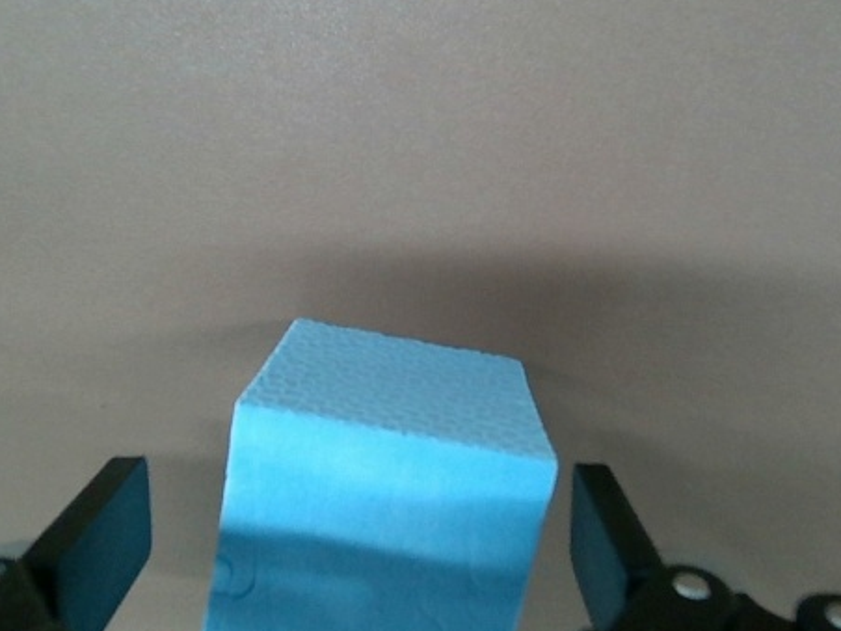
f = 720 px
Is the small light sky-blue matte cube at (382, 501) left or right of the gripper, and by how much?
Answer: 0.5 cm to the right
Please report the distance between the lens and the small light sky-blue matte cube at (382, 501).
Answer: 13.0 cm
